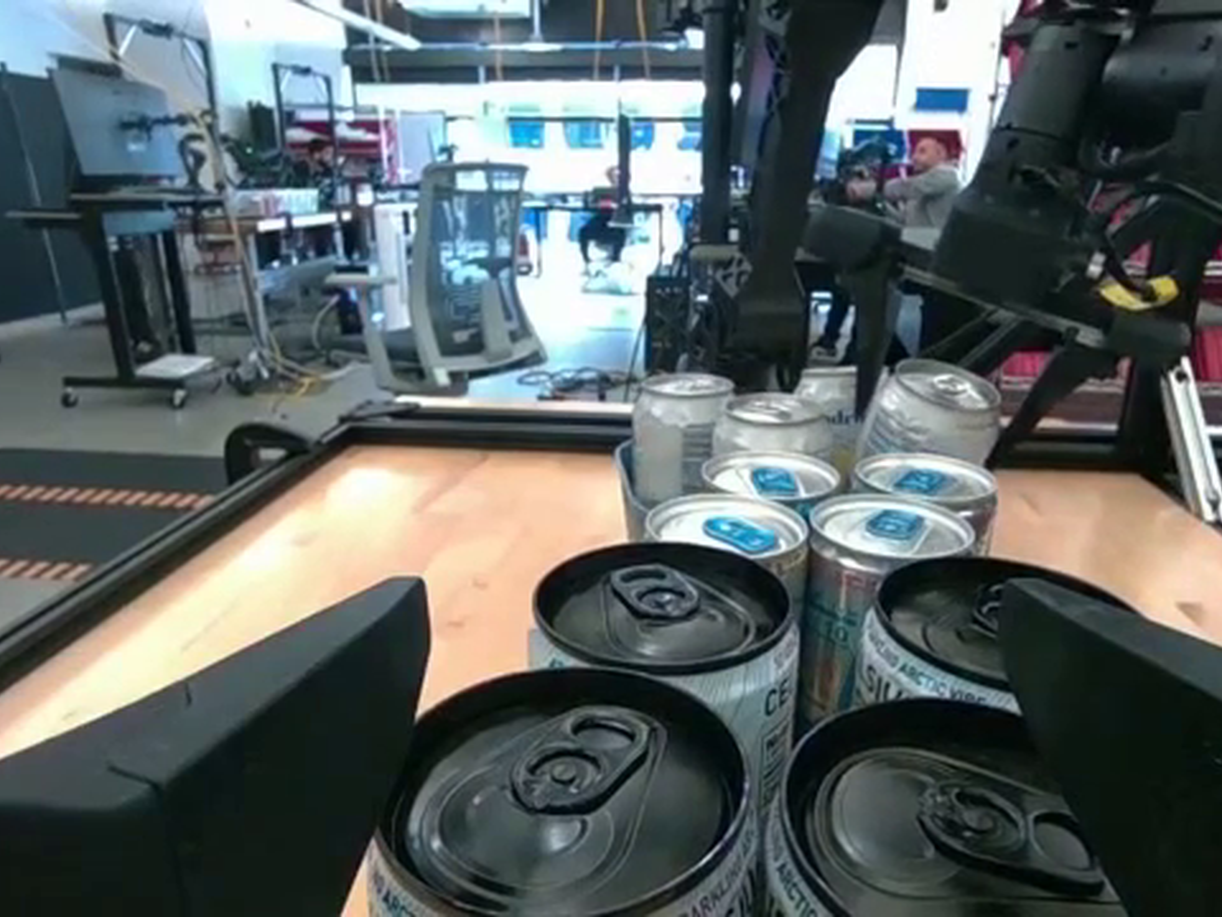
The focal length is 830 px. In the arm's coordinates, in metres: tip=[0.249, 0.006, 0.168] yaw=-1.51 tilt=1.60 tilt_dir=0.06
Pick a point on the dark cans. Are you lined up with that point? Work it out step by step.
Dark cans: pixel (678, 635)
Going straight down, the gripper lands at: (728, 844)
Offset right in the picture ~ -0.007 m
Offset up in the picture ~ 0.057 m
Picture right, in the arm's axes = (cos(yaw), sin(yaw)) = (cos(-1.51), sin(-1.51)) = (0.061, -0.998)
Picture up, in the arm's axes = (-sin(yaw), cos(yaw)) = (0.998, 0.061)
Move = offset right * picture right + offset up * picture up = -0.007 * (0.061, -0.998) + 0.057 * (0.998, 0.061) = (0.056, 0.010) m
Goal = tip + move = (0.249, 0.006) + (0.056, 0.010) = (0.305, 0.016) m
Distance to move = sqrt(0.056**2 + 0.010**2) = 0.057 m
Lined up (within 0.02 m)? 0.057 >= 0.02, so no
